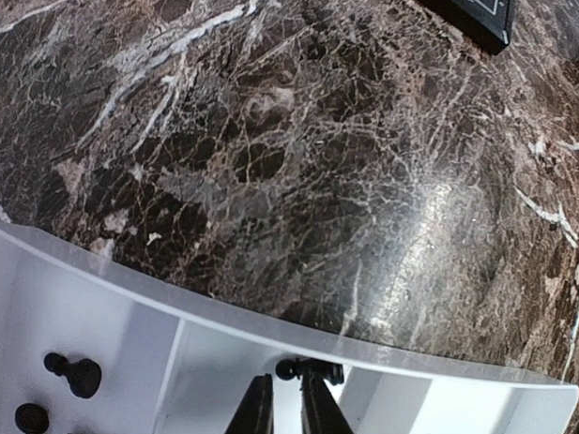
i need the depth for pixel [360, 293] 0.120 m
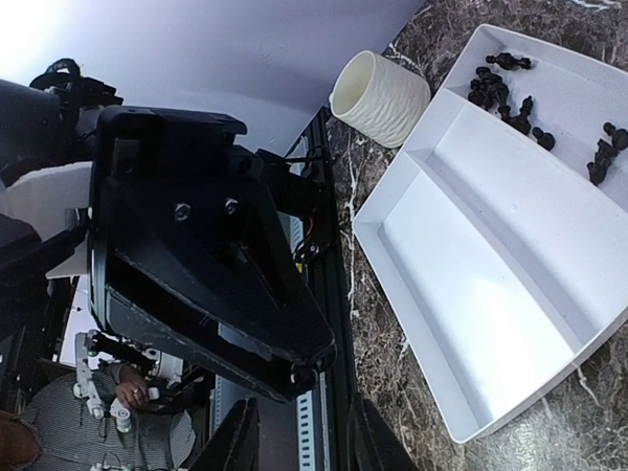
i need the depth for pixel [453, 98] 0.327 m
